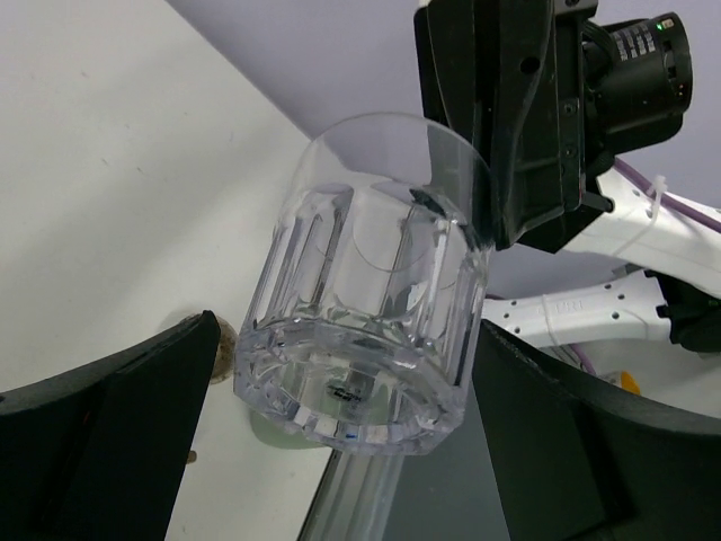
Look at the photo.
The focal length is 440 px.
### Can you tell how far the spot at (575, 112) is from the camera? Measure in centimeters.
19.3

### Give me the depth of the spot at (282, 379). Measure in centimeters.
13.0

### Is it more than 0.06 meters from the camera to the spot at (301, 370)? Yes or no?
yes

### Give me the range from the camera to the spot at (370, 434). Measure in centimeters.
13.6

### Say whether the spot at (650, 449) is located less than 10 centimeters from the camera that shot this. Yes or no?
yes

